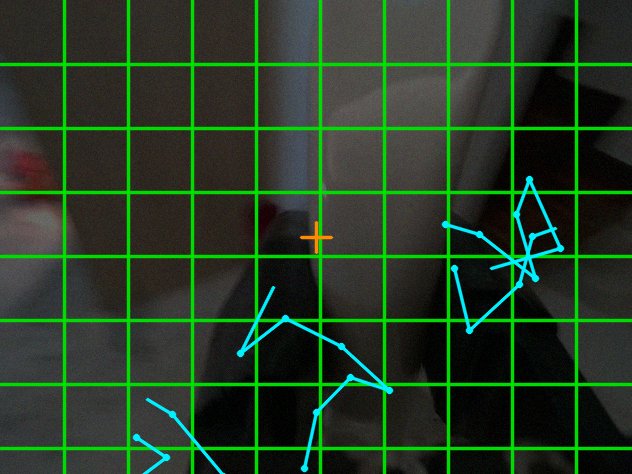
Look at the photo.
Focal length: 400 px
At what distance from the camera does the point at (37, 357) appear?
Roughly 884 millimeters from the viewpoint.
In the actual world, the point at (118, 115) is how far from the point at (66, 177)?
roughly 159 millimeters
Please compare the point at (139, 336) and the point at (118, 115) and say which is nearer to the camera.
It looks like the point at (118, 115) is nearer.
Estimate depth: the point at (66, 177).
It's 778 millimeters away.
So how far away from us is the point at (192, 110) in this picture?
Its depth is about 807 millimeters.
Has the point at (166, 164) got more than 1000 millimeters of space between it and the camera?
No
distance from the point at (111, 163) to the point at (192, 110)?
About 192 millimeters apart.
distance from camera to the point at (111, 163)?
It's about 795 millimeters away.
